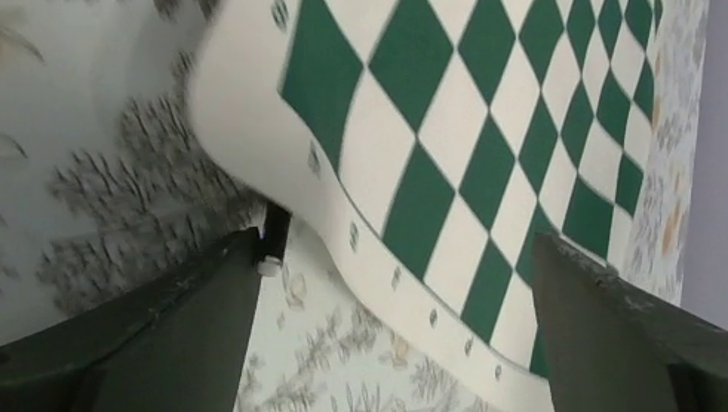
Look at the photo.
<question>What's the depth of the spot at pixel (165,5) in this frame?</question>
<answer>126 millimetres</answer>
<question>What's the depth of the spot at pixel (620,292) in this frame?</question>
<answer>103 millimetres</answer>
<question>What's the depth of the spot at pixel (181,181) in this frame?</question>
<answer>137 millimetres</answer>
